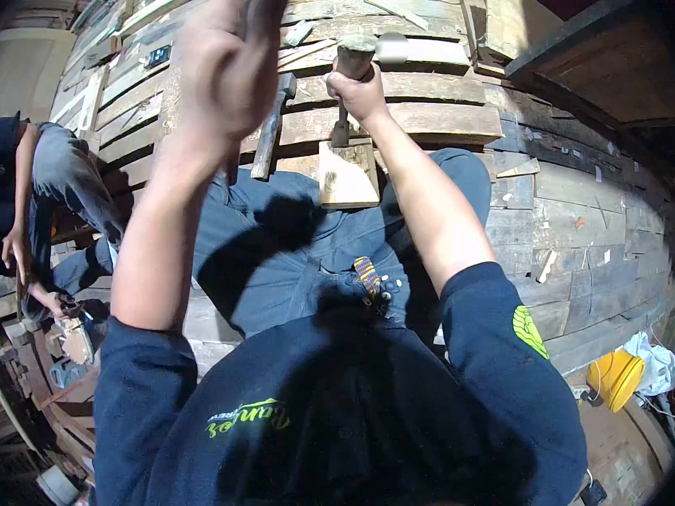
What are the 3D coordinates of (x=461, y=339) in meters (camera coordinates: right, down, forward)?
(0.122, 0.084, 0.223)

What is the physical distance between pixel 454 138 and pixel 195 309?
2.664 feet

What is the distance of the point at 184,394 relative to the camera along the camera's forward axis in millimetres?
182

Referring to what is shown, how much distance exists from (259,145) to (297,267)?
25.0 cm

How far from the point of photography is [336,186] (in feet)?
1.525

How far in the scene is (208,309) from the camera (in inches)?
25.23

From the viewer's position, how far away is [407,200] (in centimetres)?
31.2

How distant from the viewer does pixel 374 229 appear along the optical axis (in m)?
0.460

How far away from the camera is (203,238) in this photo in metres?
0.388

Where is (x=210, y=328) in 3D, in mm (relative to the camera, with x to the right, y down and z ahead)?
(-356, 212, 646)

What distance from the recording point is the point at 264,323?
17.20 inches

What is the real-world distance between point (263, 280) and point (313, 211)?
0.173 metres

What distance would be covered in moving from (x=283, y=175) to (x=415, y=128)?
11.76 inches

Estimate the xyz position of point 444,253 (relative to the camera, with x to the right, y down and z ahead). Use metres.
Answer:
(0.121, 0.000, 0.276)

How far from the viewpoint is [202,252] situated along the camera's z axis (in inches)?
15.36

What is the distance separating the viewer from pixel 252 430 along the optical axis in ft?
0.494

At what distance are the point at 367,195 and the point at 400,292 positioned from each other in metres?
0.178
